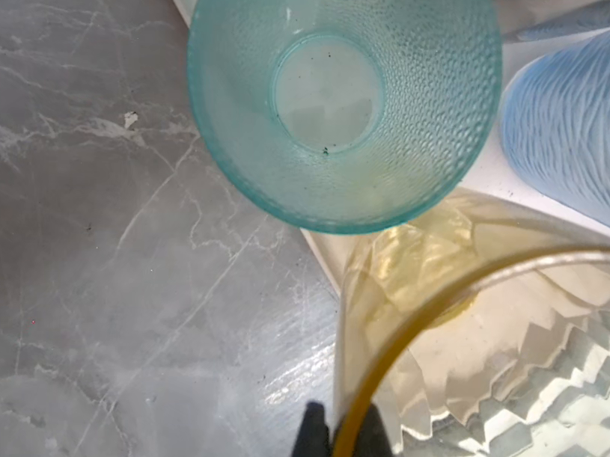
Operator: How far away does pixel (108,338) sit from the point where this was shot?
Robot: 260 mm
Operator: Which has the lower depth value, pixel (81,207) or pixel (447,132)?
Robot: pixel (447,132)
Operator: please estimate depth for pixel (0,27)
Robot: 234 mm
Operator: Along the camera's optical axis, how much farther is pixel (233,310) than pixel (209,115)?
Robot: 132 mm
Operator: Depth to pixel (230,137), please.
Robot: 126 mm
